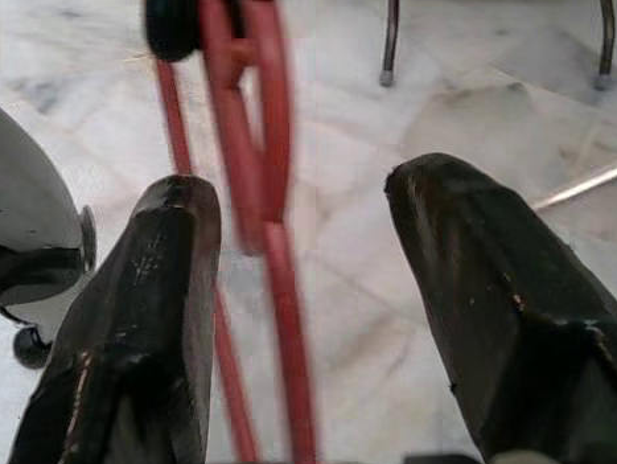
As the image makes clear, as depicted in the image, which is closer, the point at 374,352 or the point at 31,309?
the point at 31,309

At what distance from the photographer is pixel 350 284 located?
0.877m

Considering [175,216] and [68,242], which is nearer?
[175,216]

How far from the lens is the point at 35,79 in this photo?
3.244 feet

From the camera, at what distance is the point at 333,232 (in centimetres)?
91.6

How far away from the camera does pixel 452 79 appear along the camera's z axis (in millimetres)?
1110

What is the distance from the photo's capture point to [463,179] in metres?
0.085

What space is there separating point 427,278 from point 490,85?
3.710 feet

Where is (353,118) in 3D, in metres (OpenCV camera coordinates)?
(0.085, -0.220, 1.031)

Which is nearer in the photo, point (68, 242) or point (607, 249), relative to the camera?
point (68, 242)

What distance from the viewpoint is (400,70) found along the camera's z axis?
1.106 meters

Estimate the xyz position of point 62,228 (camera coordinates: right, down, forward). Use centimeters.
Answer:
(-17.7, -0.3, 37.2)

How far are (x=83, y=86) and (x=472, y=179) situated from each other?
105.4 centimetres

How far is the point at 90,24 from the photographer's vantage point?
1.071 m

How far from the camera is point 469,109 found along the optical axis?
1.076m

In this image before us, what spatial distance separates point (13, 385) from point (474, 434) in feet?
2.691

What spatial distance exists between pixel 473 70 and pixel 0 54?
3.152 feet
